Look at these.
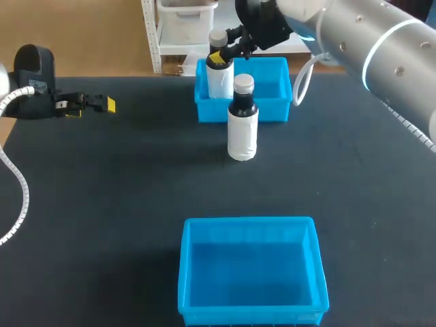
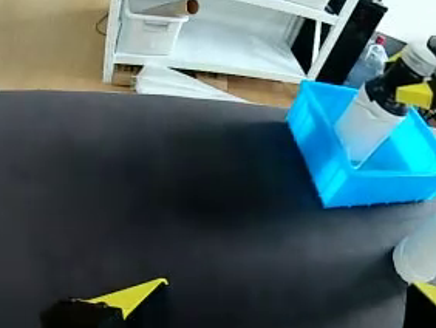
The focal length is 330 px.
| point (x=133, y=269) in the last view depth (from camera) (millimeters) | 274 |
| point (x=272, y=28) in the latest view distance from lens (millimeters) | 1883 |
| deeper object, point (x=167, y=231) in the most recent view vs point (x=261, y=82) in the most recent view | point (x=261, y=82) in the most recent view |
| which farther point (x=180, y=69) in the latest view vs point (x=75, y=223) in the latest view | point (x=180, y=69) in the latest view |
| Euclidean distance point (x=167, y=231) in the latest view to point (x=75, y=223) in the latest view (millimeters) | 92 |
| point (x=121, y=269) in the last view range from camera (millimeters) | 270 |
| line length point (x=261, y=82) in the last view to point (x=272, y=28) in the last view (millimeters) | 383 |
